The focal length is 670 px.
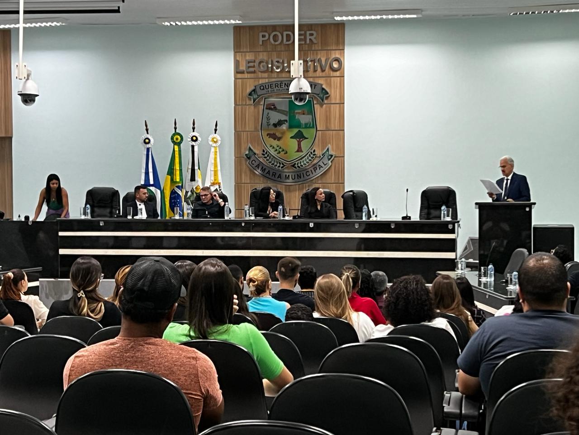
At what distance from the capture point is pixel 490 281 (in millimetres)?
6559

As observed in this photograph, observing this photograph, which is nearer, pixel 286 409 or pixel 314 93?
pixel 286 409

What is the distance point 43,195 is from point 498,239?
633 cm

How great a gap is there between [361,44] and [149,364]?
32.6 ft

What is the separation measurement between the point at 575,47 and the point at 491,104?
5.16 ft

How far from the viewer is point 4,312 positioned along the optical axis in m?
3.96

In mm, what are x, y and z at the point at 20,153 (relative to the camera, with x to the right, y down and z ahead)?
(-4790, -1140, 11906)

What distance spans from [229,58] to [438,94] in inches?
141

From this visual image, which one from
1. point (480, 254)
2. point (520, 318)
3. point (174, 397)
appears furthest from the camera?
point (480, 254)

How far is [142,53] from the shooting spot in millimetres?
11625

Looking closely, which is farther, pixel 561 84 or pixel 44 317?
pixel 561 84

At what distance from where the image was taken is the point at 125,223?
8.70 metres

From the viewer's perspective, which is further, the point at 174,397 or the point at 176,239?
the point at 176,239

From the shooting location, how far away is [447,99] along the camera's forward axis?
35.9 feet

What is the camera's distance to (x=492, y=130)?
1087 centimetres

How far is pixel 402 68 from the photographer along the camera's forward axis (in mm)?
11055

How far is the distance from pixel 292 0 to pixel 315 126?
2.18 m

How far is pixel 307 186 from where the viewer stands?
1129cm

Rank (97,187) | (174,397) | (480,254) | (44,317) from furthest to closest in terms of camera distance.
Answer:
(97,187), (480,254), (44,317), (174,397)

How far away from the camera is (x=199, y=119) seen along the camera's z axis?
37.8ft

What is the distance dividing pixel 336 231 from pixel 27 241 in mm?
4088

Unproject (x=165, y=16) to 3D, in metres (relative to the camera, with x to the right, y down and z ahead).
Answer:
(-2.01, -3.26, 10.83)

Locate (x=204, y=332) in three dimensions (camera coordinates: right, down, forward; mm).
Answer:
(-320, 432, 2520)
